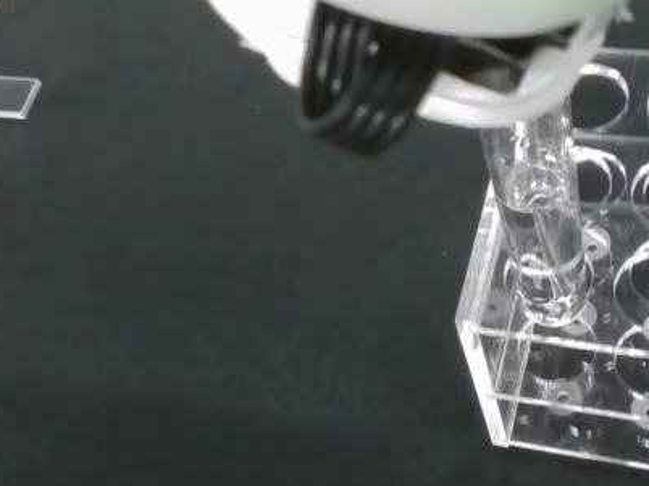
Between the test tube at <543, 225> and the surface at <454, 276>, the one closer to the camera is the test tube at <543, 225>.
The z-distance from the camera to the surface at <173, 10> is 39.8 centimeters.
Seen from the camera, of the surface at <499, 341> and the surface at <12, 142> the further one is the surface at <12, 142>.
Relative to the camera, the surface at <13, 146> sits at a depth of 38.1 centimeters.
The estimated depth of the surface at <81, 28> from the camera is 40.6 centimeters.
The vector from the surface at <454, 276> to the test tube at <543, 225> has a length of 9.6 centimeters.
